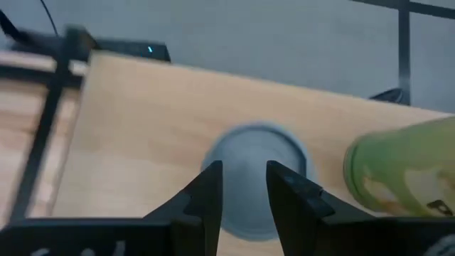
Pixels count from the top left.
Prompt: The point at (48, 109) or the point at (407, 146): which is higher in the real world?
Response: the point at (407, 146)

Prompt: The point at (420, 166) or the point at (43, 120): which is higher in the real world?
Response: the point at (420, 166)

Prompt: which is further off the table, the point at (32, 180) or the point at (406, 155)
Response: the point at (406, 155)

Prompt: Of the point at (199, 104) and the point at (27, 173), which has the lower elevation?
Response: the point at (199, 104)

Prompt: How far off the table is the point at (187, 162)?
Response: 0.0 inches

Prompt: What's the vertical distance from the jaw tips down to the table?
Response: 3.1 inches

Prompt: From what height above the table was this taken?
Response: 7.4 inches

